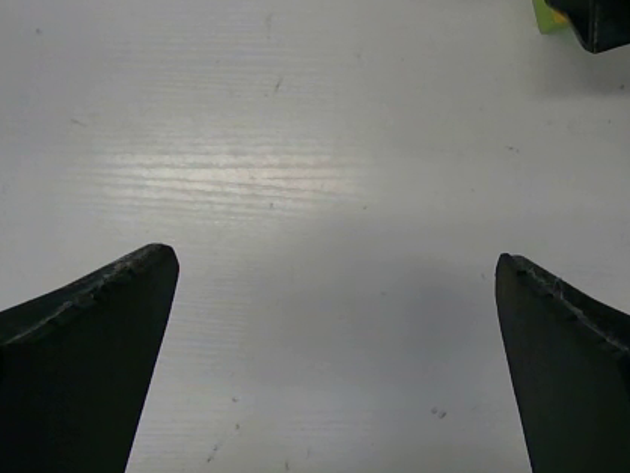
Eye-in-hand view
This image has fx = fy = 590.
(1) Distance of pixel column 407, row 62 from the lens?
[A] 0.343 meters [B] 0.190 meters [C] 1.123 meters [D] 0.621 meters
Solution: [A]
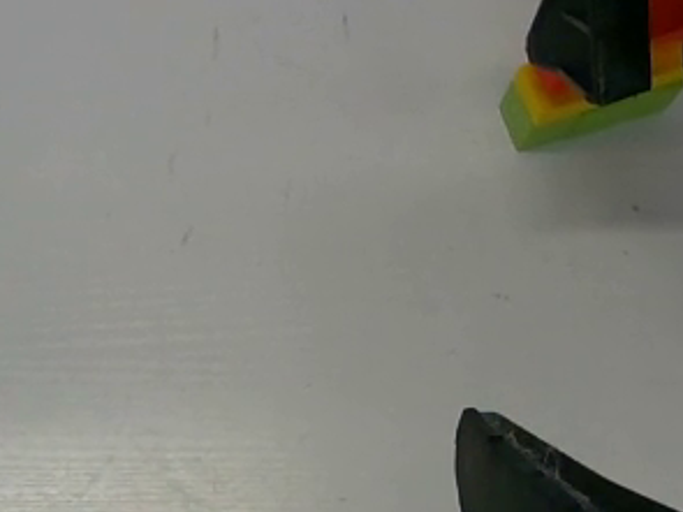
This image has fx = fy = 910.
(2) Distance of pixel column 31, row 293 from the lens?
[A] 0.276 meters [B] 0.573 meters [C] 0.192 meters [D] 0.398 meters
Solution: [D]
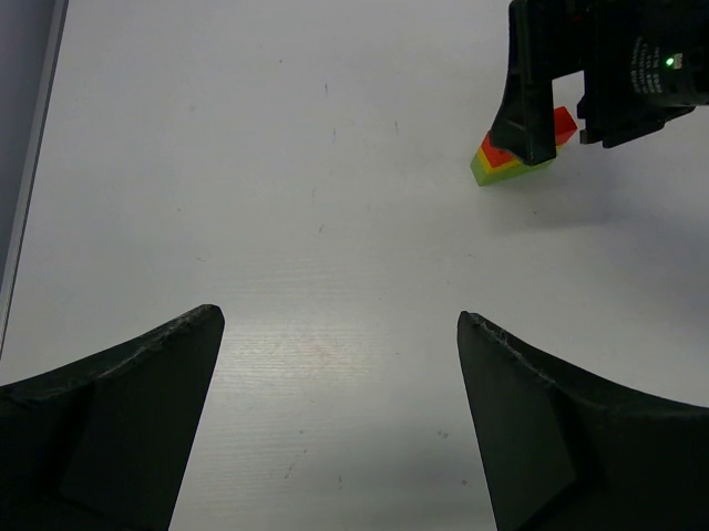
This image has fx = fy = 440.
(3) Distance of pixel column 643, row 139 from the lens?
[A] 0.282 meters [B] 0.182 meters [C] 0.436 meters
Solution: [C]
